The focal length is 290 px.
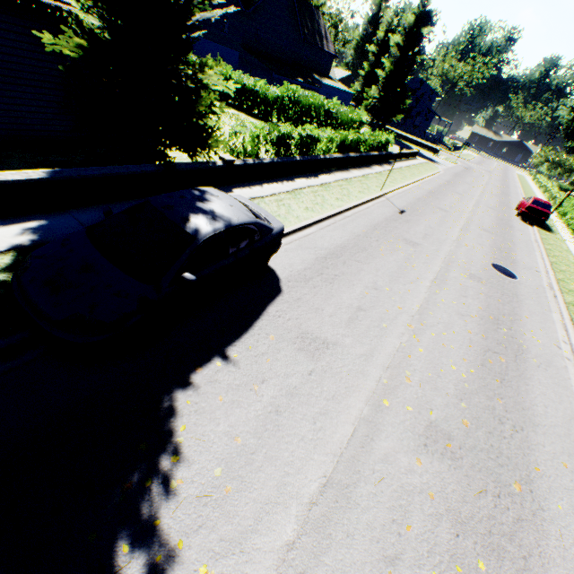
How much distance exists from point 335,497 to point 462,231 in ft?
50.4

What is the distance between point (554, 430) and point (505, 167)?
87.1 m

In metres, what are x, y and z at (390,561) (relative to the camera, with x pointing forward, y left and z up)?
(3.38, -1.22, -3.24)

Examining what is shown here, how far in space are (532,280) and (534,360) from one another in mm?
6802

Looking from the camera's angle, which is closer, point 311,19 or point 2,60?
point 2,60

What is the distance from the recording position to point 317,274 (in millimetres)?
7777

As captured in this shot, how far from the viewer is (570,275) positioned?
1435 centimetres

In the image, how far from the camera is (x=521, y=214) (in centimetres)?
2239

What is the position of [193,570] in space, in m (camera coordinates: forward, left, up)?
(2.86, 0.93, -2.83)

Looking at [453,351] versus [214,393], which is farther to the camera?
[453,351]

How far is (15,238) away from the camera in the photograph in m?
5.47

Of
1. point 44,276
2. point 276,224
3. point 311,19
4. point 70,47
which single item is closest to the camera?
point 44,276

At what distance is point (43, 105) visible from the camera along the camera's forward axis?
8562mm

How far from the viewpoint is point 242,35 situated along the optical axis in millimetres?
29797

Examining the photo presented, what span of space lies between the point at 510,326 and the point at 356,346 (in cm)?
592

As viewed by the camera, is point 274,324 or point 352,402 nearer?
point 352,402

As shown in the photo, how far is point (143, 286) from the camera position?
13.6 ft

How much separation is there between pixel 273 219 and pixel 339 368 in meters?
3.72

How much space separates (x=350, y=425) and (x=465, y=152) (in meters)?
81.1

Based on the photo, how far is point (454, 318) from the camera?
26.5 ft

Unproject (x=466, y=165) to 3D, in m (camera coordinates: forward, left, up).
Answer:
(44.59, -27.94, 18.88)

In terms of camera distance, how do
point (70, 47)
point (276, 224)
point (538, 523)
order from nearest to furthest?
1. point (538, 523)
2. point (276, 224)
3. point (70, 47)

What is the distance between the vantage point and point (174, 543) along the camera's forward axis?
2975mm
